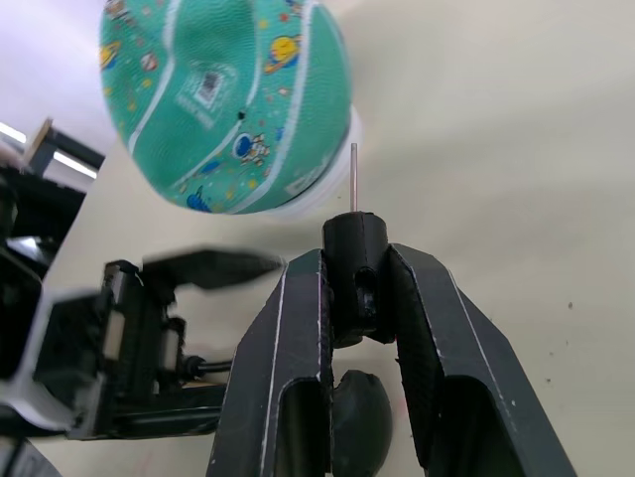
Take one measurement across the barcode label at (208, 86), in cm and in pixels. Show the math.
Actual size ≈ 2.0 cm
Edge pixels: (201, 103), (215, 74)
Size in pixels = √((215 − 201)² + (103 − 74)²) = 32 px
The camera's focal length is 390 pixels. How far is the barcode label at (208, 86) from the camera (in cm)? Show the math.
Distance from the camera = focal length × actual size / size in pixels = 390 × 2.0 / 32 = 24.4 cm
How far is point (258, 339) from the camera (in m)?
0.07
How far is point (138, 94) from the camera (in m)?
0.24
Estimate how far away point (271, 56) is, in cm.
19.4
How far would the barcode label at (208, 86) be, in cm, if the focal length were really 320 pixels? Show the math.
Distance from the camera = focal length × actual size / size in pixels = 320 × 2.0 / 32 = 20.0 cm
